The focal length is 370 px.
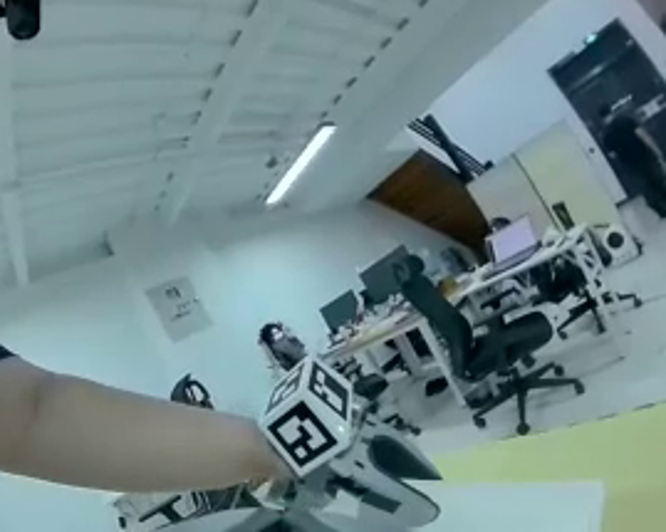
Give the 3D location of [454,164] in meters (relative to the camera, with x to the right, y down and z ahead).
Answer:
(2.068, -1.750, 6.401)

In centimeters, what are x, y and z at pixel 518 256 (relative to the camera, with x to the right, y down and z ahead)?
(116.1, -8.6, 229.1)

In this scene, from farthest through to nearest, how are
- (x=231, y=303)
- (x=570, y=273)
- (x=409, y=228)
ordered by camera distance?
1. (x=409, y=228)
2. (x=231, y=303)
3. (x=570, y=273)

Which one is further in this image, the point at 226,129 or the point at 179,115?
the point at 226,129

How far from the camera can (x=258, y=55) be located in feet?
7.71

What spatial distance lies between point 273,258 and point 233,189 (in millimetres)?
938

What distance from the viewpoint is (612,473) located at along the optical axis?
1.104ft

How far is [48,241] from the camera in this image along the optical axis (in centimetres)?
289.1

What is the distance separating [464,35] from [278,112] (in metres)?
1.92

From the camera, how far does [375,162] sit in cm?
509.5

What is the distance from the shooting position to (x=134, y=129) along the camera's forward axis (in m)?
2.52

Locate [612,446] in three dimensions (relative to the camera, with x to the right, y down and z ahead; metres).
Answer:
(0.353, 0.204, 0.379)

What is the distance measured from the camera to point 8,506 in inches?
73.21

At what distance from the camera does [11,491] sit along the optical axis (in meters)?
1.93

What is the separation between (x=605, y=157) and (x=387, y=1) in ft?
21.90

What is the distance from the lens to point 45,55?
1.55 metres

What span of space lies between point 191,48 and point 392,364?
3.92 meters

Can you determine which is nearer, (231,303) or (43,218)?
(43,218)

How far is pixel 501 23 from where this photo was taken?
126.52 inches

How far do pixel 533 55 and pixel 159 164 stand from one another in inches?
290.21

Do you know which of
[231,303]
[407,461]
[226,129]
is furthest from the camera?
[231,303]

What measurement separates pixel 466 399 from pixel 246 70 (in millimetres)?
2715

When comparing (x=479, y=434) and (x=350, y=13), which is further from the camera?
(x=350, y=13)
